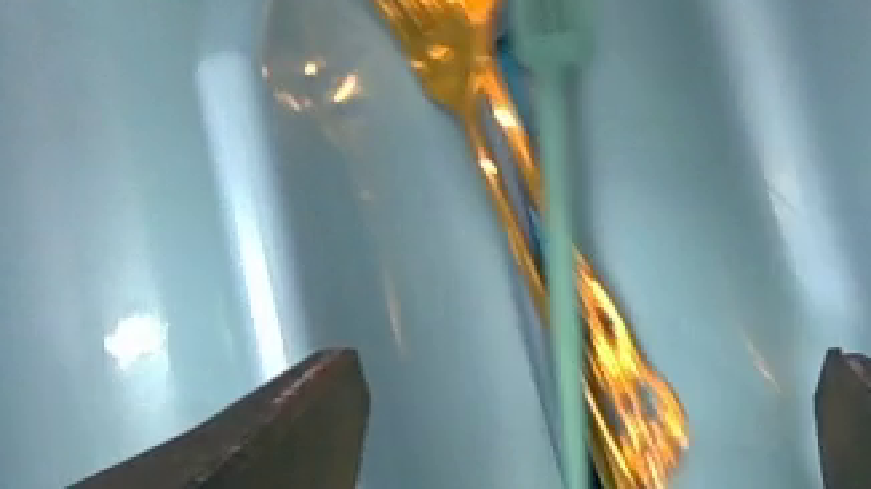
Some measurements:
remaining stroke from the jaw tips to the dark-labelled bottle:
Not in frame
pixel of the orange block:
Not in frame
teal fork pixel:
(557, 126)
